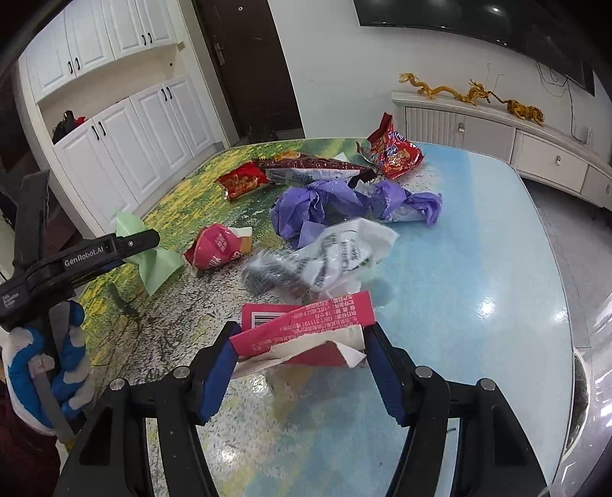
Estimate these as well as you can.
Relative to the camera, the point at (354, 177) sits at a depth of 206 mm.
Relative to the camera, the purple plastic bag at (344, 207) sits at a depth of 194 mm.
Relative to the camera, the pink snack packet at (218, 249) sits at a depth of 196 mm.
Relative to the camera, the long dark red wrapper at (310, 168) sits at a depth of 195 mm.
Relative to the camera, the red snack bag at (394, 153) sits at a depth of 249 mm.
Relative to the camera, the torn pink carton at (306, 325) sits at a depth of 101 mm.
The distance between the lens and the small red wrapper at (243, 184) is 276 mm.
